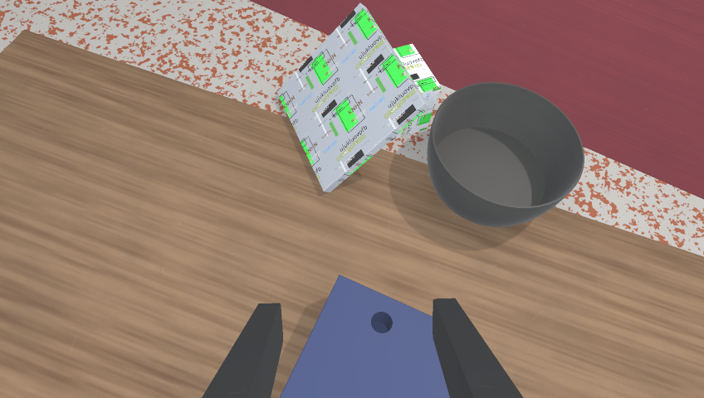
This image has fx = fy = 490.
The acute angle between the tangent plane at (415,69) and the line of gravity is 90°.
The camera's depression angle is 60°.
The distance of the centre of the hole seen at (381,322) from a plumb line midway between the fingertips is 59 mm.
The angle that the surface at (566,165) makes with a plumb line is 8°.
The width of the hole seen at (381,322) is 14 mm.
